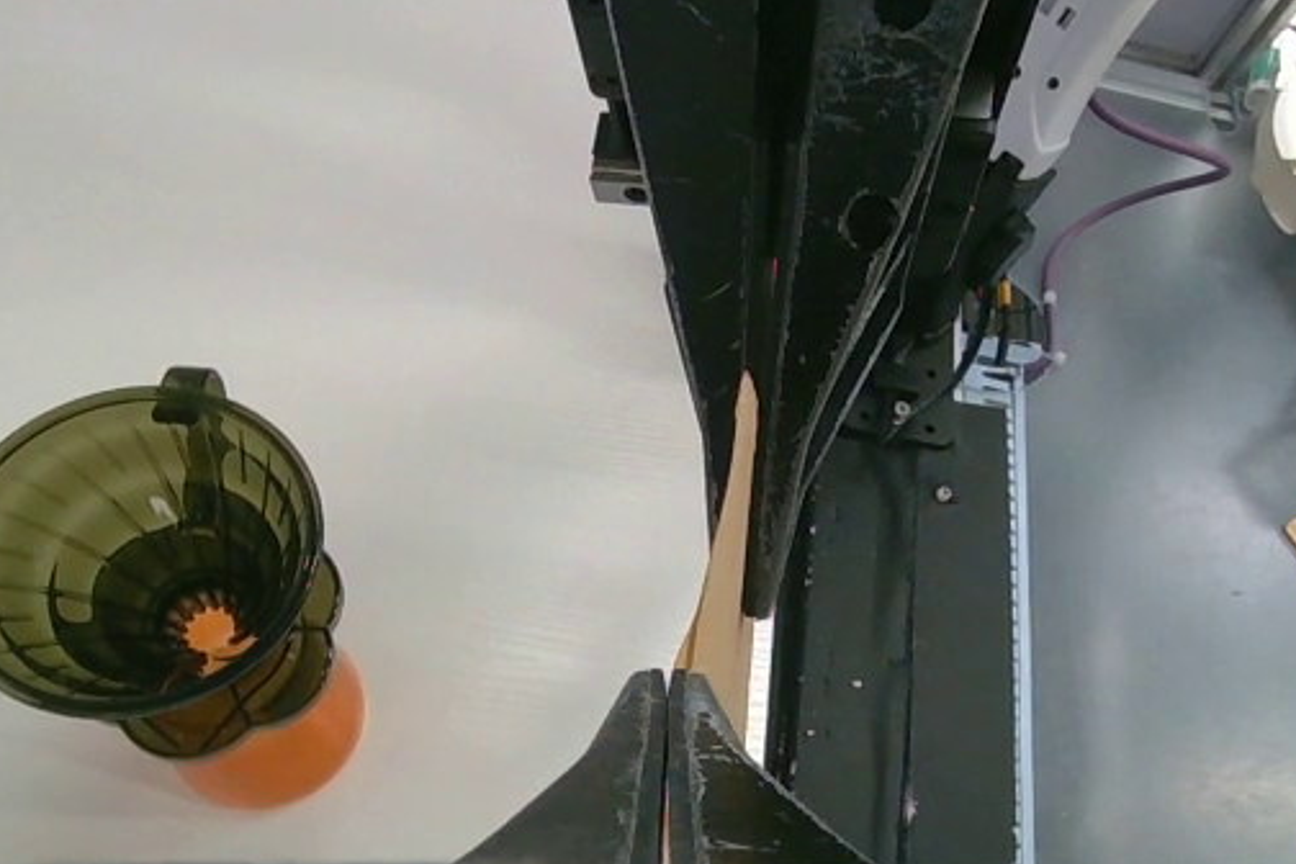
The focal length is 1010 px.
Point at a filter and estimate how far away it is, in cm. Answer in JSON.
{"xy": [135, 554], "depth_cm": 33.9}
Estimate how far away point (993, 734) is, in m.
0.526
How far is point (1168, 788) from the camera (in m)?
0.531
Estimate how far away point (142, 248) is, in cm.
56.9
